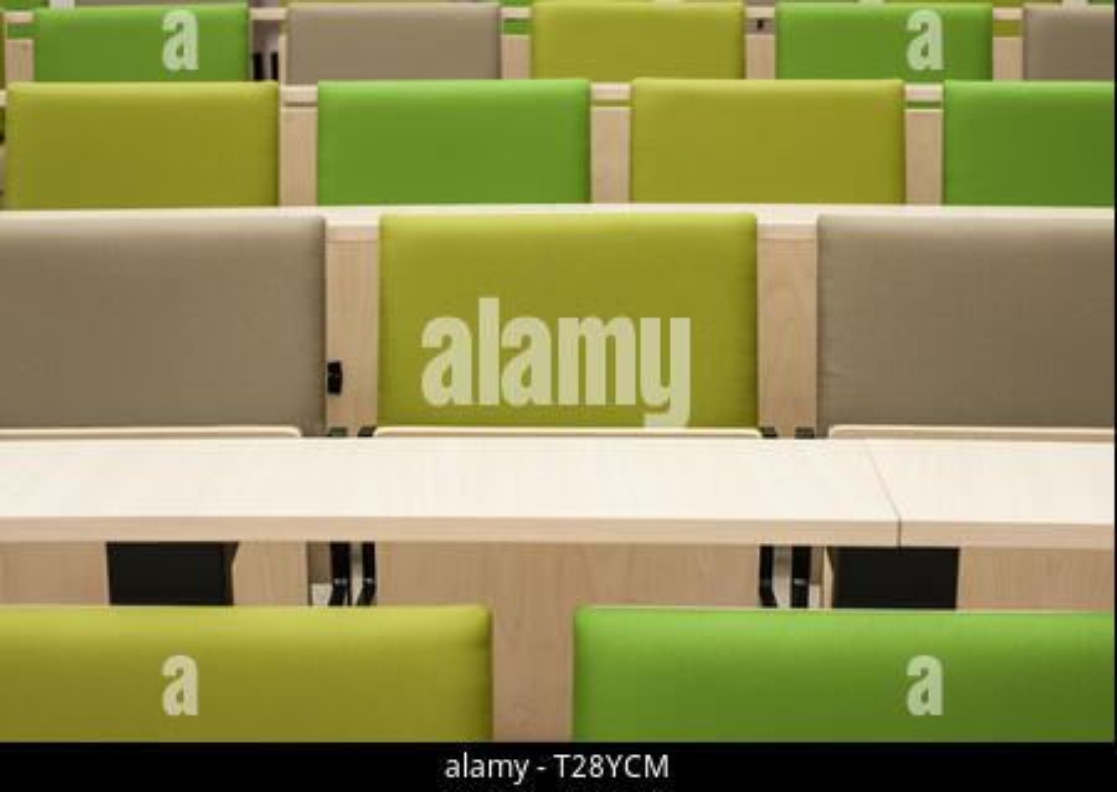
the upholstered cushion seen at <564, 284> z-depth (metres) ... 2.56
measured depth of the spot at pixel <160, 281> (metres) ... 2.52
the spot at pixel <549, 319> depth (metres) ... 2.56
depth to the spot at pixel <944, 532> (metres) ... 1.80
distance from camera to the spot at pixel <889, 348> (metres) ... 2.50
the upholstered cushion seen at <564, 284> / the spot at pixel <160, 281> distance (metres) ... 0.51
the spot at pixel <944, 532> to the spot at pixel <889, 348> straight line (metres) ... 0.73
